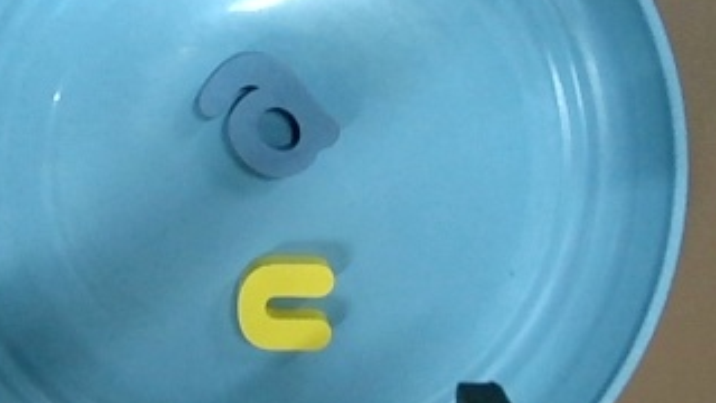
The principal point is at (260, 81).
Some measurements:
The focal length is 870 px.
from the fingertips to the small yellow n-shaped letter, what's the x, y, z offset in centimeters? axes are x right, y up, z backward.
[1.7, 1.1, -5.5]
